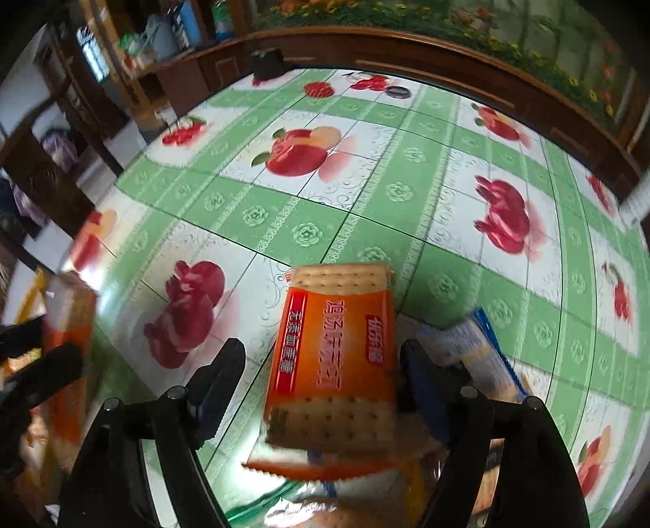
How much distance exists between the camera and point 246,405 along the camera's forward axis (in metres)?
0.133

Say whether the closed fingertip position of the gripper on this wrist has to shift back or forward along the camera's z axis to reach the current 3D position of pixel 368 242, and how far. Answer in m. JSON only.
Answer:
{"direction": "forward", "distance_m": 0.042}

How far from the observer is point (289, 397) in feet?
0.315

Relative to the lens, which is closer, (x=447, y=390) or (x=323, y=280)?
(x=447, y=390)

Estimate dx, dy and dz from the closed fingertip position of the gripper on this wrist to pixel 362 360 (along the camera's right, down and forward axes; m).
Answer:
(0.017, 0.001, -0.026)

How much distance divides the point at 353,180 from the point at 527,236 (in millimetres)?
164

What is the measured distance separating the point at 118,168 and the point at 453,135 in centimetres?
77.8

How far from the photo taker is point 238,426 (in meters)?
0.127

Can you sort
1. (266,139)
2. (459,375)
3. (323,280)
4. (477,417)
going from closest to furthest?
(477,417), (459,375), (323,280), (266,139)

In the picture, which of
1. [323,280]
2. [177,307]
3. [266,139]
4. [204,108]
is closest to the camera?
[323,280]

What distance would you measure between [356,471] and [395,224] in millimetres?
157

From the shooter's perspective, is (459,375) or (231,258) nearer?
(459,375)

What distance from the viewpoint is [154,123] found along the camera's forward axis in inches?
52.69

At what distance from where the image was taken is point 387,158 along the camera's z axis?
8.14 inches

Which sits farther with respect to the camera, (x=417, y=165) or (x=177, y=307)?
(x=417, y=165)

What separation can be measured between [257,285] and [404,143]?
0.193 metres

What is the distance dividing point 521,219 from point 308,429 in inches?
9.15

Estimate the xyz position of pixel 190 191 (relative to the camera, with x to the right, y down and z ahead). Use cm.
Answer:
(-13.1, -8.3, 21.6)

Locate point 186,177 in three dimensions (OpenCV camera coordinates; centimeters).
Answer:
(-14.6, -10.4, 22.6)

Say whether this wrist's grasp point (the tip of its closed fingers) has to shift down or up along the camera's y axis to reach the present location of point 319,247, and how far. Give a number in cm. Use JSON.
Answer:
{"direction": "up", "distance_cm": 5.5}

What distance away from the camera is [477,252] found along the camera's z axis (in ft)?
0.528

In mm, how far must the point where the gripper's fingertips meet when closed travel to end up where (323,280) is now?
34

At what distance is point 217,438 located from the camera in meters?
0.124

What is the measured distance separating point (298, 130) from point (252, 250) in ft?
0.503

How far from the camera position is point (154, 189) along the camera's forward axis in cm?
22.8

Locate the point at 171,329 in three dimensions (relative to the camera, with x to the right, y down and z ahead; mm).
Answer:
(-111, 41, 157)

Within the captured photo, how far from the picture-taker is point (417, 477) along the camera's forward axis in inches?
3.88
